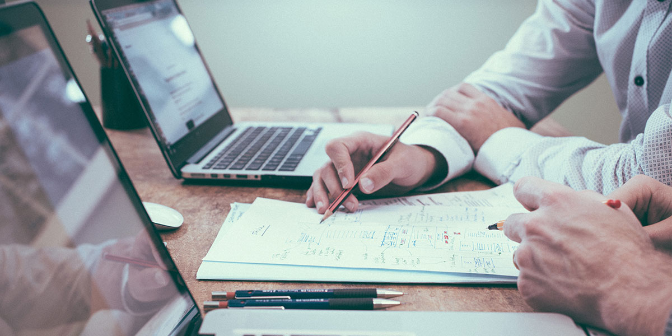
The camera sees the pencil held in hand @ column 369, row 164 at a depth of 49 centimeters.
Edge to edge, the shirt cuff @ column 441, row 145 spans 8 centimeters.
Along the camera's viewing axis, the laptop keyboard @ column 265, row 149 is 60 centimeters out.
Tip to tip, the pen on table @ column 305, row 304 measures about 13 centimeters.
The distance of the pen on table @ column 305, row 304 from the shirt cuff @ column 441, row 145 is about 28 centimeters.
